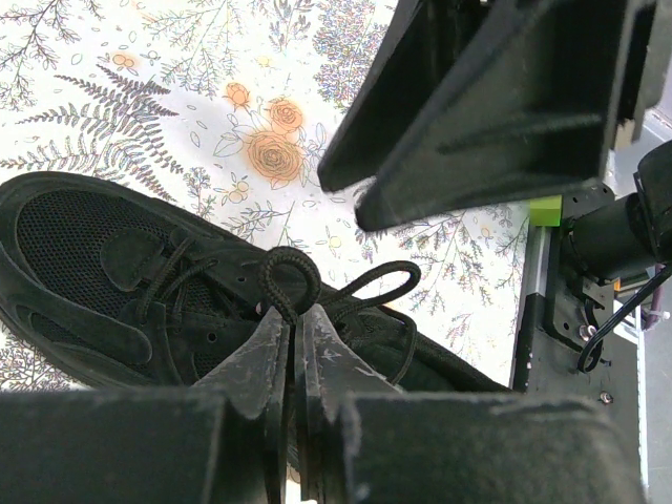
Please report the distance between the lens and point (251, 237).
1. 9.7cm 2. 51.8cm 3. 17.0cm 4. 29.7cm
4

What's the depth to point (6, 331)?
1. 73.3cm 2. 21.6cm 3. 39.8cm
2

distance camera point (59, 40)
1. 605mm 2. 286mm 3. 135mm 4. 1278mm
2

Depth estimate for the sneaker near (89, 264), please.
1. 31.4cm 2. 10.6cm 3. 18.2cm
3

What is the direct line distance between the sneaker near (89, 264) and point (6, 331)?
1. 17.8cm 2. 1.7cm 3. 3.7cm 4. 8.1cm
4

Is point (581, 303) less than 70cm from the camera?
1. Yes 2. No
1

